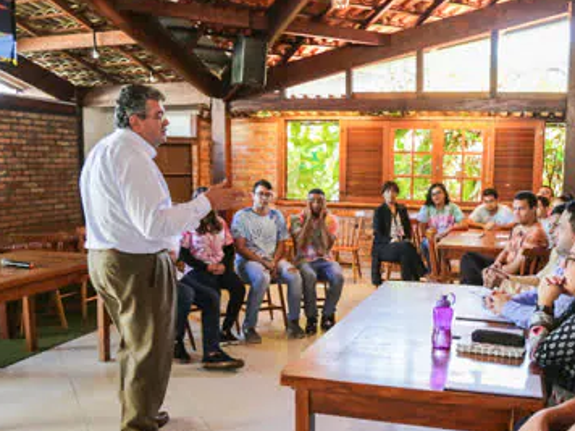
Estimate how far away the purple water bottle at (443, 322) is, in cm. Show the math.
Opposite edges: (443, 294), (442, 350)
Physical span ≈ 21.9 cm
Span in the image = √((443 − 442)² + (350 − 294)²) = 56 px
Focal length ≈ 570 px
Distance from the camera = focal length × physical span / span in the image = 570 × 21.9 / 56 = 222.9 cm
